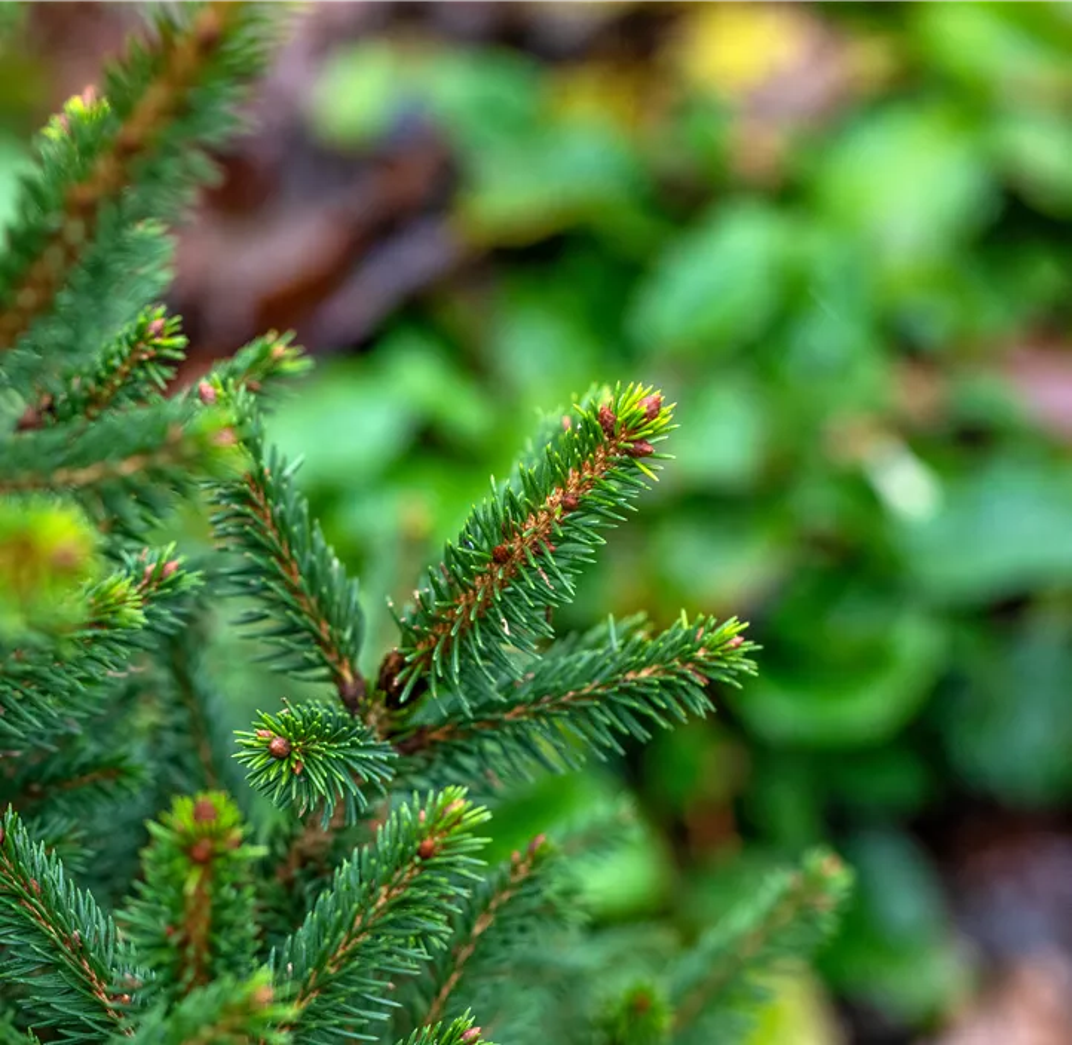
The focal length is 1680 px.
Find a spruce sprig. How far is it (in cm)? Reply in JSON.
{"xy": [584, 699], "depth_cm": 29.0}
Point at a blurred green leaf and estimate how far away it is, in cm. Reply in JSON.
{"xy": [847, 688], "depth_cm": 62.0}
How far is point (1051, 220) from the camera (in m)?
0.746
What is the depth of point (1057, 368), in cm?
70.2
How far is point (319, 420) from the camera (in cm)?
66.4
